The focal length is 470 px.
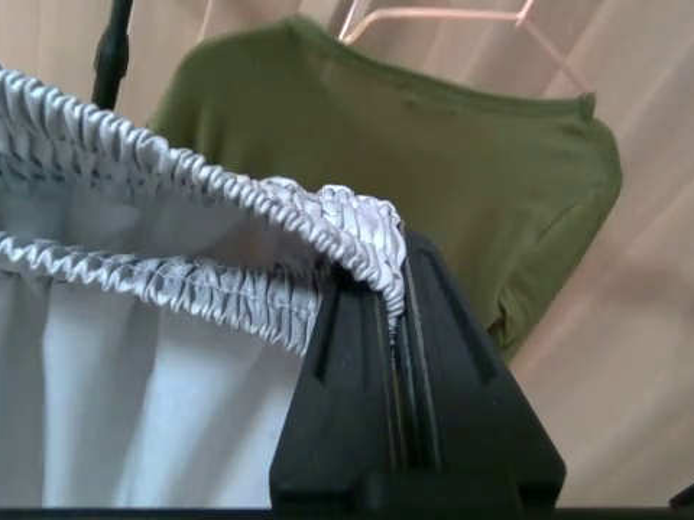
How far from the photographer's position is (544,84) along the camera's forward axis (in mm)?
514

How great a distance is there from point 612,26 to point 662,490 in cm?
63.9

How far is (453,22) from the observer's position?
53.3 cm

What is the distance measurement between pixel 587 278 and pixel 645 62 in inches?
10.20

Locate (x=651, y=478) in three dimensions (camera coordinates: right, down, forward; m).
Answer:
(0.445, 0.320, 0.674)

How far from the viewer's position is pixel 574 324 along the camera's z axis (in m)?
0.634

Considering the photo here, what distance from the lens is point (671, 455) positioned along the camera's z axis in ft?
2.126

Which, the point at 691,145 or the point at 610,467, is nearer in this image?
the point at 691,145

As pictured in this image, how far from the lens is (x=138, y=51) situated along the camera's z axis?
736 millimetres

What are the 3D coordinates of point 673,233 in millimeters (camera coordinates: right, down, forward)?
(381, -31, 540)

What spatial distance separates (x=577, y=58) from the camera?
1.610 feet

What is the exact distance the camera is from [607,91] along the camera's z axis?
0.500m

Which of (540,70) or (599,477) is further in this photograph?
(599,477)

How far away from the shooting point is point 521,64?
0.517 meters

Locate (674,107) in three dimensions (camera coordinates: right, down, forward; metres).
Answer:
(0.346, -0.161, 0.488)

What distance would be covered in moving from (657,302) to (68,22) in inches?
37.79

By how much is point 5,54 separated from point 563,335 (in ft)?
3.447

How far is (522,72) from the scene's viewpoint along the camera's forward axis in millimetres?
521

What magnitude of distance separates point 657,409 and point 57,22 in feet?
3.555

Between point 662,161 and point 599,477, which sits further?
point 599,477

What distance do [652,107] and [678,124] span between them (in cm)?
3.3
